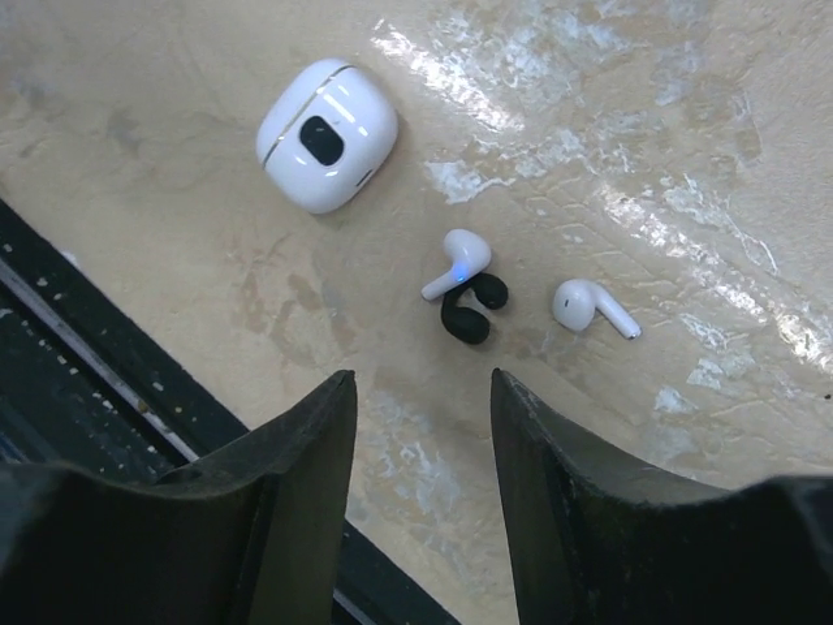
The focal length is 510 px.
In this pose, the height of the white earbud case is 2.4 cm.
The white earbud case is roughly 5.1 cm across.
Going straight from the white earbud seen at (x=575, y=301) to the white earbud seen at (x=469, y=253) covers 4.1 cm.
